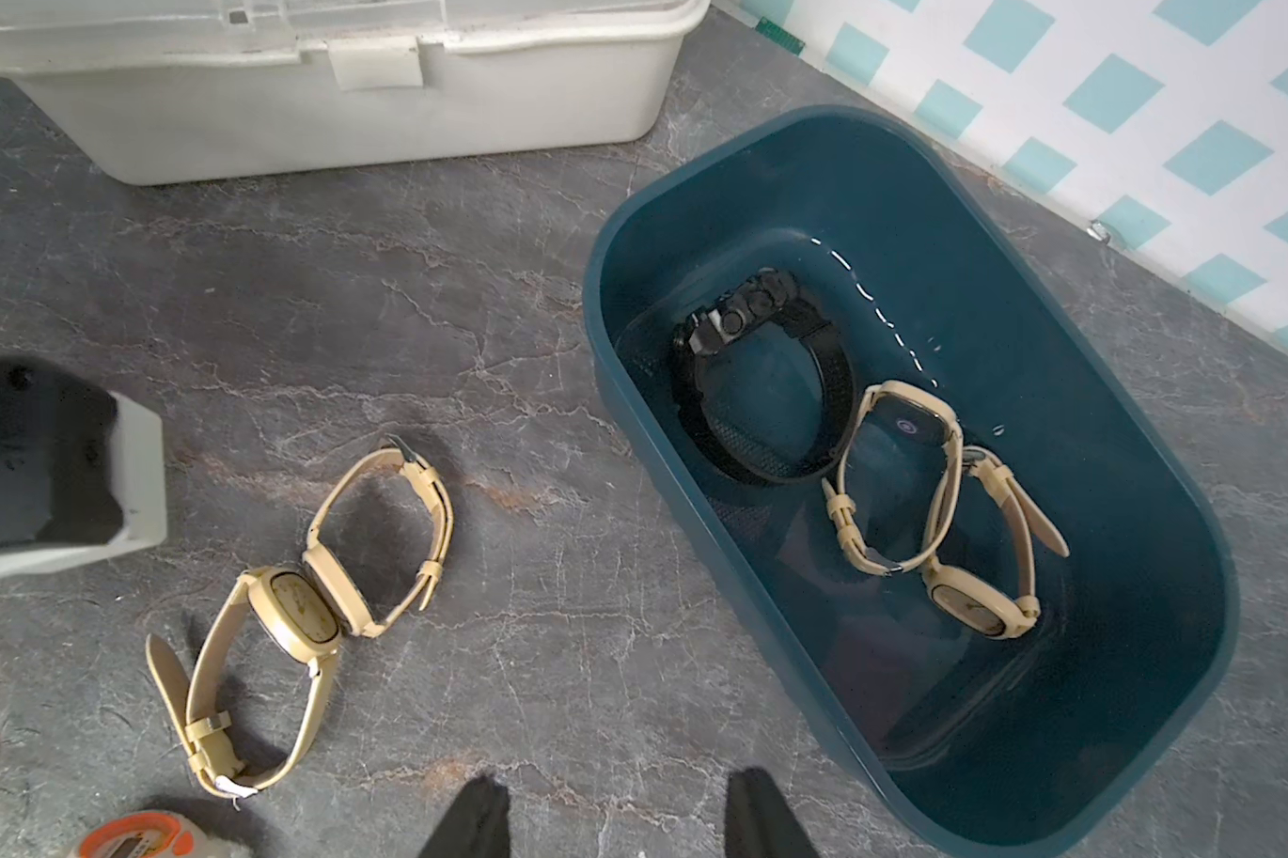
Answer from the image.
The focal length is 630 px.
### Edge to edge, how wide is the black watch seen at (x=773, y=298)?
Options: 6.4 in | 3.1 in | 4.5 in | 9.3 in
3.1 in

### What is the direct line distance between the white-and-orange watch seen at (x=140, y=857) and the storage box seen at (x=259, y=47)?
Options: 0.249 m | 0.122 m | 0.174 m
0.249 m

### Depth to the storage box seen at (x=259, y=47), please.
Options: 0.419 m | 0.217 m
0.217 m

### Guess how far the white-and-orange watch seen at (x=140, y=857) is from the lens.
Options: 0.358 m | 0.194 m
0.194 m

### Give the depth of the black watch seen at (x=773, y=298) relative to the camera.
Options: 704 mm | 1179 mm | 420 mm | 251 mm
251 mm

